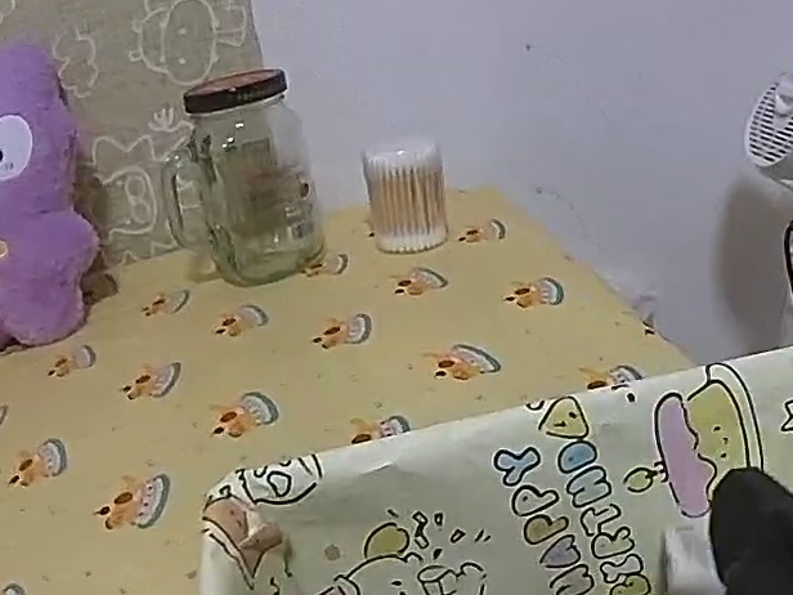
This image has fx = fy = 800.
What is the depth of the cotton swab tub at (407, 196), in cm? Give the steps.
Physical span ≈ 5.7 cm
Edges: (368, 203), (447, 192)
Span in the image = √((447 - 368)² + (203 - 192)²) = 80 px
Distance = focal length · physical span / span in the image = 800 · 5.7 / 80 = 57.0 cm
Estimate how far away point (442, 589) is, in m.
0.209
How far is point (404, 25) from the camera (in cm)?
59.8
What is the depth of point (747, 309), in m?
0.878
